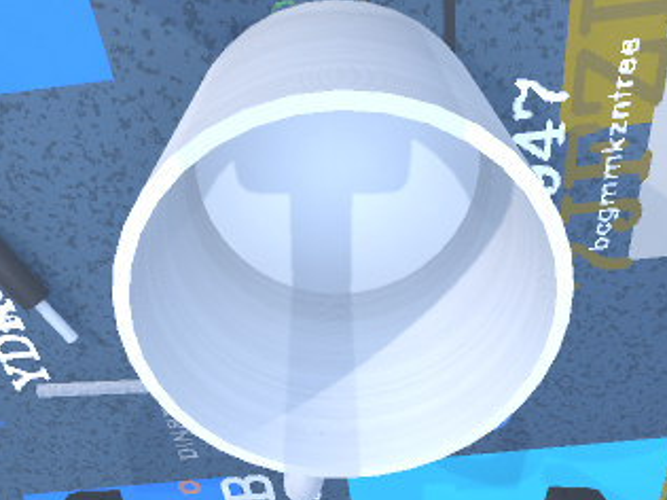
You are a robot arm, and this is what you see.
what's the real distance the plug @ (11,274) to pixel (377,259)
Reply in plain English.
Taking depth into account, the plug @ (11,274) and pixel (377,259) are 113 mm apart.

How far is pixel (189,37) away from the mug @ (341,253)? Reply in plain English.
The mug @ (341,253) lies at a distance from pixel (189,37) of about 73 mm.

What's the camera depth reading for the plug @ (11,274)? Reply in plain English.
The depth of the plug @ (11,274) is 201 mm.

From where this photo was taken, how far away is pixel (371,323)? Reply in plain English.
By my estimate, pixel (371,323) is 194 mm from the camera.

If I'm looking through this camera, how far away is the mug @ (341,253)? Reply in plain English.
The mug @ (341,253) appears at a camera distance of 204 mm.

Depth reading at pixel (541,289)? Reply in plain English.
Relative to the camera, pixel (541,289) sits at a depth of 133 mm.

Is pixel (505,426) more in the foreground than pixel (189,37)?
no

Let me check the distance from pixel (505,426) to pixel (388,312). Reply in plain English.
The actual distance between pixel (505,426) and pixel (388,312) is close to 86 mm.

